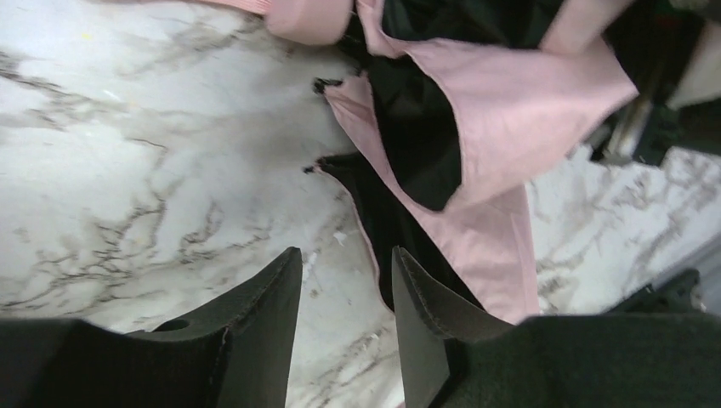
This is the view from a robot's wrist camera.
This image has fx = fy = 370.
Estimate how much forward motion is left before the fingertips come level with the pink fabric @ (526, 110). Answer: 2.4 centimetres
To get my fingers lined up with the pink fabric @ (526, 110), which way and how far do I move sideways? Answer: Right: 6.3 centimetres
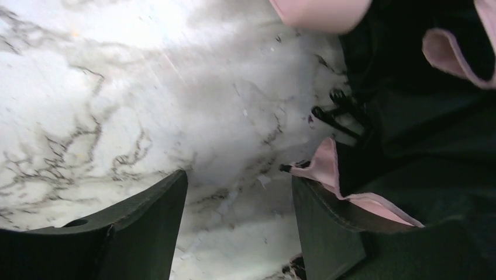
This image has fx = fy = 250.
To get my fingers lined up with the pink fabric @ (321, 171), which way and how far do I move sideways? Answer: Right: 4.3 centimetres
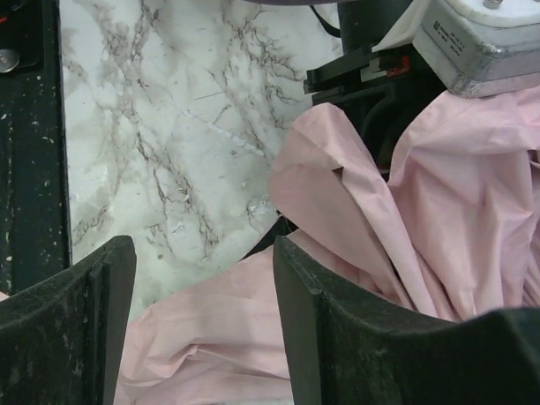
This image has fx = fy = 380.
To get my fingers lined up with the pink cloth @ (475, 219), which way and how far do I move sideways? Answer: Right: 12.8 centimetres
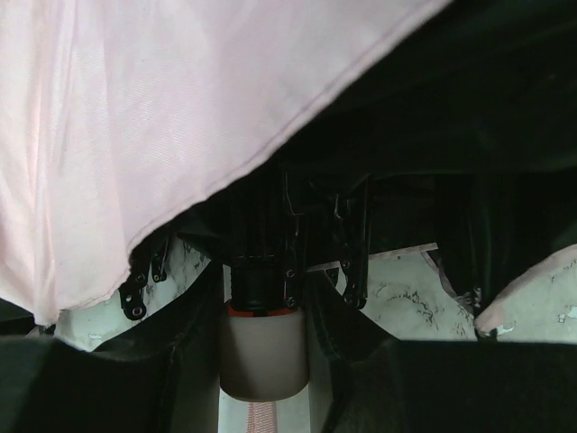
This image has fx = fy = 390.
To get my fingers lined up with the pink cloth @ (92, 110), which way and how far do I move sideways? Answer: Left: 4.0 centimetres
